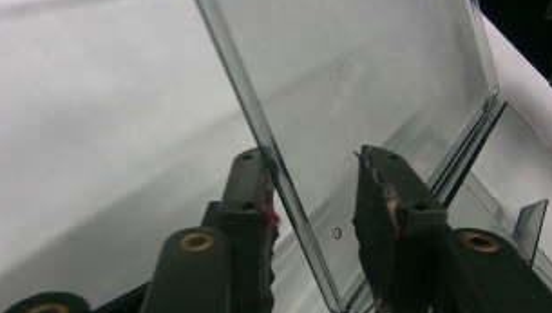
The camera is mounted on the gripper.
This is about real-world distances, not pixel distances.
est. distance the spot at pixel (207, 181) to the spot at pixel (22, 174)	0.060 m.
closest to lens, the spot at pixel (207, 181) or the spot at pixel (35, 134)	The spot at pixel (35, 134).
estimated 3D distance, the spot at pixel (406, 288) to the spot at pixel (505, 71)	0.366 m.
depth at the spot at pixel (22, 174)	0.119 m.
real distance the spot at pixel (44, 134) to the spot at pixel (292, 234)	0.094 m.
